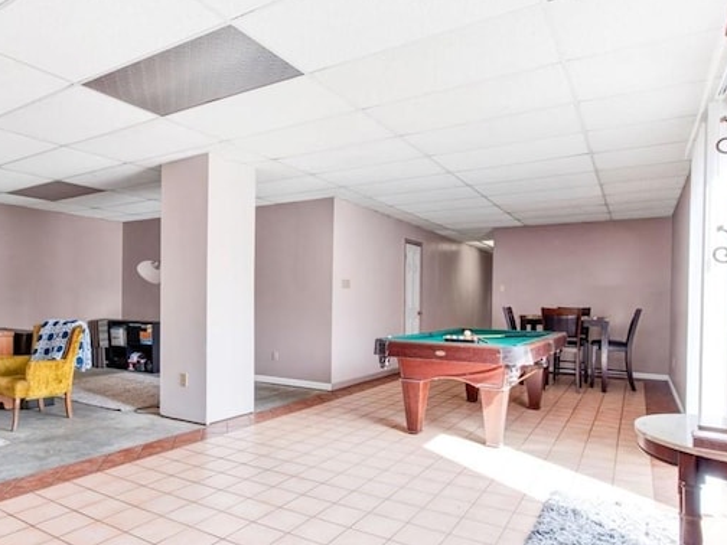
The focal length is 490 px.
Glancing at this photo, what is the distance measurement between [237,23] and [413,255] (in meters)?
6.71

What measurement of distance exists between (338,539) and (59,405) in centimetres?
406

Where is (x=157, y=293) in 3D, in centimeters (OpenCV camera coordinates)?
(-348, 35, 803)

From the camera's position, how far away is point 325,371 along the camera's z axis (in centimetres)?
631

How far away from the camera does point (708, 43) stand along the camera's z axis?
256cm

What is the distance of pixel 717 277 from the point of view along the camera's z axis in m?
3.08

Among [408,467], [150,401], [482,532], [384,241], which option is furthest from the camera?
[384,241]

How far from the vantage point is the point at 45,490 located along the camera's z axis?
111 inches

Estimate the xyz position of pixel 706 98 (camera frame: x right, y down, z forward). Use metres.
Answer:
(2.14, -1.09, 3.25)

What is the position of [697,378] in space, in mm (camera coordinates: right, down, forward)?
(2277, 728, 3533)

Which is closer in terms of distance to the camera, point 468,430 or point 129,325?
point 468,430

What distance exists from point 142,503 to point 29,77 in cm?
258

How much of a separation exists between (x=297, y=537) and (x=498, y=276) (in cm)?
739

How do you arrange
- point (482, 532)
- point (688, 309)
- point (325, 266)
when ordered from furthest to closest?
point (325, 266) → point (688, 309) → point (482, 532)

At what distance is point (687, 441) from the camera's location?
1490 millimetres

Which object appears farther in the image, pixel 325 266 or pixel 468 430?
pixel 325 266

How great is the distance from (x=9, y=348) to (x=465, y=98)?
4.97 meters

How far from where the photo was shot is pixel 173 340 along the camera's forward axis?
4.54 meters

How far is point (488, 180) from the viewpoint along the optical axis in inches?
216

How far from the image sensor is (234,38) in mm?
2414

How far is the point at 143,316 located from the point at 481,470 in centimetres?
675

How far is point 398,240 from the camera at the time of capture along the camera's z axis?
811 cm

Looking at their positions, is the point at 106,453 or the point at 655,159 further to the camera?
the point at 655,159
